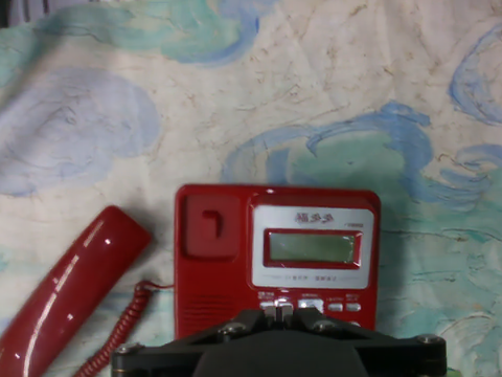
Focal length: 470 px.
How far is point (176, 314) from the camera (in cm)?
37.2
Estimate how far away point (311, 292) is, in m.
0.365
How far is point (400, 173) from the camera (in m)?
0.415
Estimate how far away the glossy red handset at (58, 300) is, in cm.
36.3
